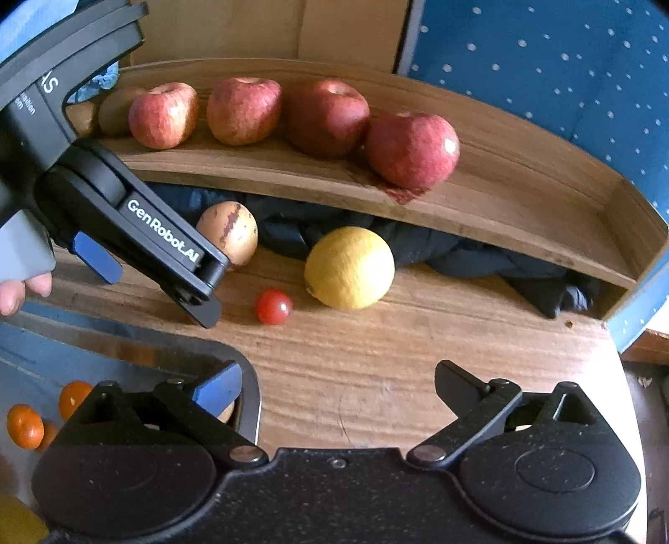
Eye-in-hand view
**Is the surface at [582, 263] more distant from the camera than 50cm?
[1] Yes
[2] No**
2

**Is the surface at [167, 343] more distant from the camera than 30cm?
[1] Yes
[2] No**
2

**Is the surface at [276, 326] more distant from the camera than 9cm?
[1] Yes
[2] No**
1

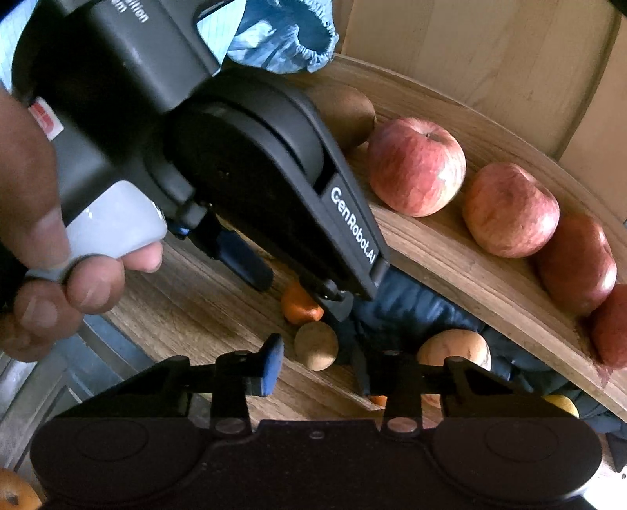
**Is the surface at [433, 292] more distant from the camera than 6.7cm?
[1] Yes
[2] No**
1

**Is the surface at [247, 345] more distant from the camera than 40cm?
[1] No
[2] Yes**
1

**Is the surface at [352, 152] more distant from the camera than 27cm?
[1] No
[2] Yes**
1

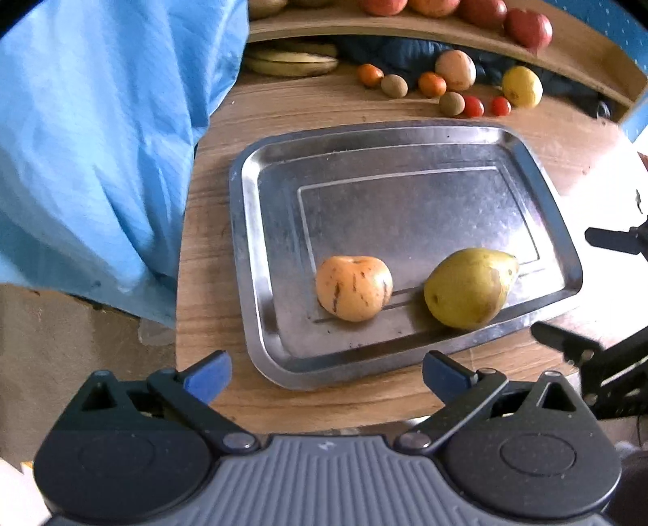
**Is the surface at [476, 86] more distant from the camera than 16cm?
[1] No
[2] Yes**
2

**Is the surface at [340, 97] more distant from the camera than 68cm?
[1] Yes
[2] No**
2

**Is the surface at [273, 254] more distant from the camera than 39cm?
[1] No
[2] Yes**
1

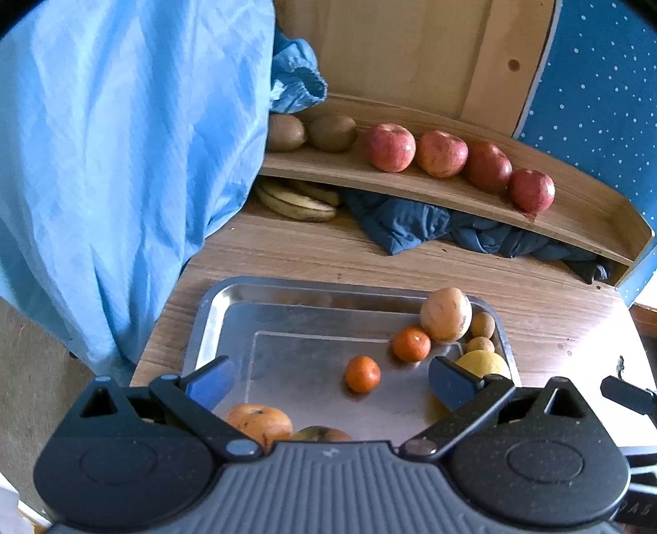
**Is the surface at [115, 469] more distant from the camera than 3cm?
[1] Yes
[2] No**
1

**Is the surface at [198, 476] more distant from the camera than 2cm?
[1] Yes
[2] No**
1

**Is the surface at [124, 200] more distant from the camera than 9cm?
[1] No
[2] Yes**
2

